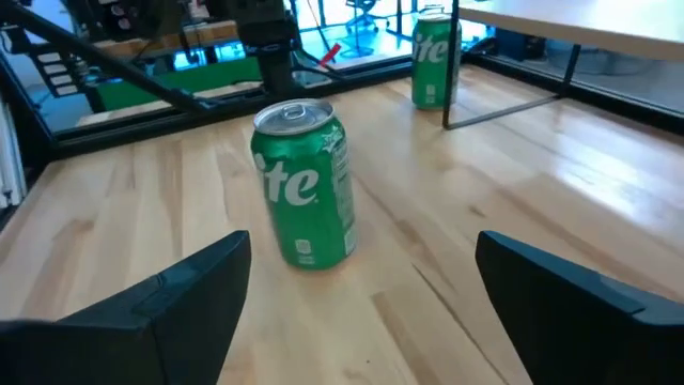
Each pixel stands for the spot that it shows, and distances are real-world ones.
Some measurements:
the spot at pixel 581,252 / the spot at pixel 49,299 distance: 16.7 in
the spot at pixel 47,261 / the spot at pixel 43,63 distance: 56.3 in
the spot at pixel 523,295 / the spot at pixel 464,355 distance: 5.9 in
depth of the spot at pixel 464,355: 8.3 in
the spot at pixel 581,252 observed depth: 10.4 in
